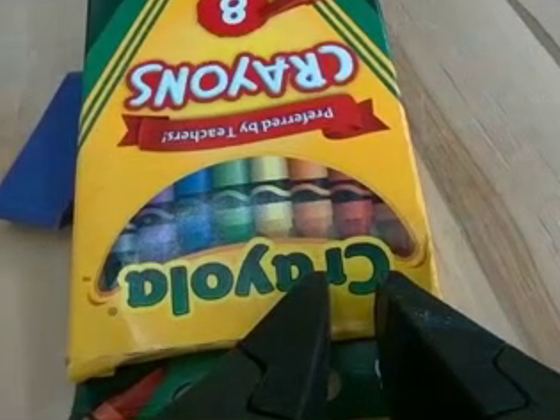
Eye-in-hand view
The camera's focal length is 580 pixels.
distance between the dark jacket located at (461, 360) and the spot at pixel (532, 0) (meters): Not in the image
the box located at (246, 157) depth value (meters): 0.108
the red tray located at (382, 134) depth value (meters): Not visible
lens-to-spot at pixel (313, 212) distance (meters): 0.102
